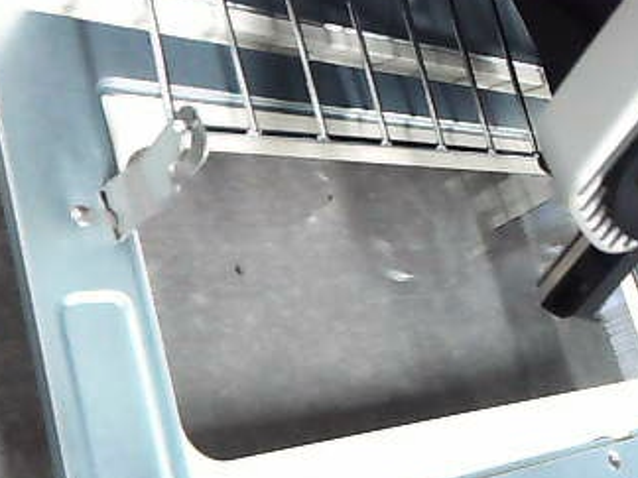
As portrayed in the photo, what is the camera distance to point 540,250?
0.42 meters

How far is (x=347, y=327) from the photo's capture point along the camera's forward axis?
32.5 centimetres

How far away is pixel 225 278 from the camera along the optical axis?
29.9 cm

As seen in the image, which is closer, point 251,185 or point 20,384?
point 20,384

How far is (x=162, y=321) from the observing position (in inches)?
10.91

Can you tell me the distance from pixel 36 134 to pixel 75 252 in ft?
0.11

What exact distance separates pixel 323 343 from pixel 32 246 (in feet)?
0.42

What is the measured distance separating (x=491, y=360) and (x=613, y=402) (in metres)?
0.05

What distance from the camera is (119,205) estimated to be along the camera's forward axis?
0.744ft

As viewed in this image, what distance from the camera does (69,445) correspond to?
198 millimetres

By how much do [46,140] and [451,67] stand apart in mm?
190

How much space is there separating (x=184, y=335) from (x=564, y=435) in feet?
0.45

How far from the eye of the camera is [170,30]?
10.81 inches

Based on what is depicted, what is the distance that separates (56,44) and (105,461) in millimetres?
113

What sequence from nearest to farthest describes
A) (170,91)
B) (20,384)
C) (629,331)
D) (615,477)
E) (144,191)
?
(144,191), (20,384), (170,91), (615,477), (629,331)

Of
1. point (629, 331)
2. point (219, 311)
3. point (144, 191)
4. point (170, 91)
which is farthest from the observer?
point (629, 331)

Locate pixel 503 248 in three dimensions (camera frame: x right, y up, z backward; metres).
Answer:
(0.083, -0.005, -0.404)

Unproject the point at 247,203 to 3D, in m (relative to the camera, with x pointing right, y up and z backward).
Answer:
(-0.026, 0.013, -0.319)

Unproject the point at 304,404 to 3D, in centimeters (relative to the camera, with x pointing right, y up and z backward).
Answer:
(-0.5, -5.6, -29.9)

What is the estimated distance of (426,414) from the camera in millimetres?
332

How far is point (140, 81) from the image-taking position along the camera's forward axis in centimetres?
25.9

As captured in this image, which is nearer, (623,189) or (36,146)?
(623,189)

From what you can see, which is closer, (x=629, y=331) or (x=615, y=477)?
(x=615, y=477)
